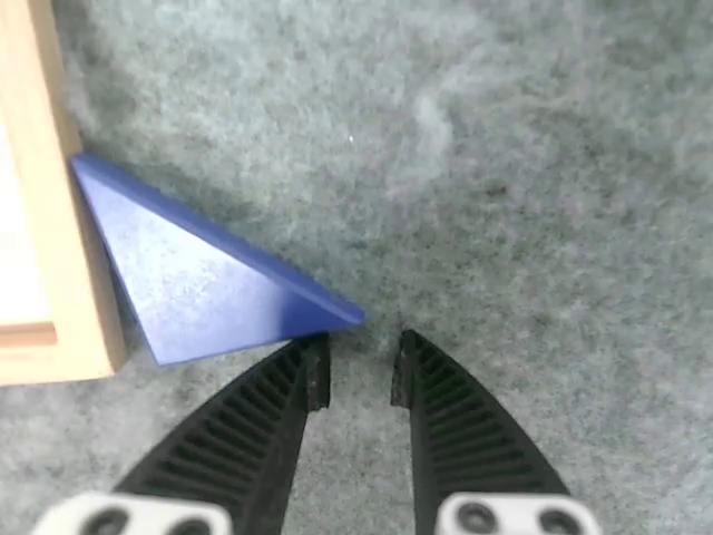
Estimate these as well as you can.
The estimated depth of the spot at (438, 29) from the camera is 10 cm.
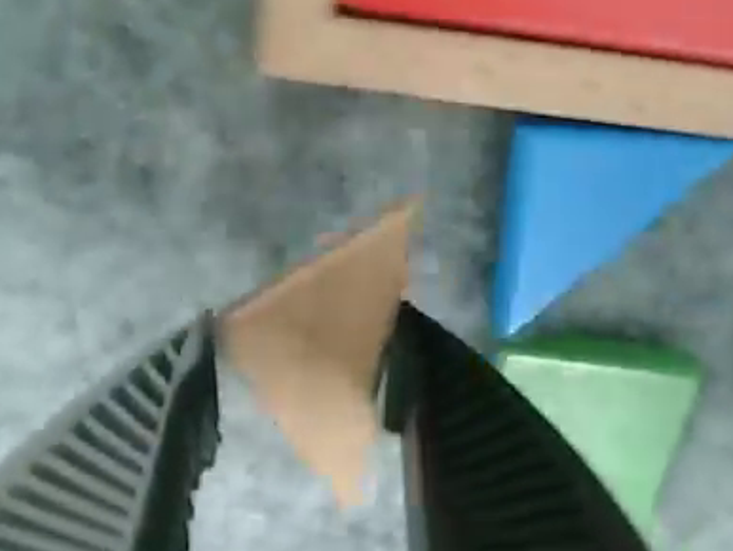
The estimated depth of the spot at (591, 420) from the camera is 17 cm.
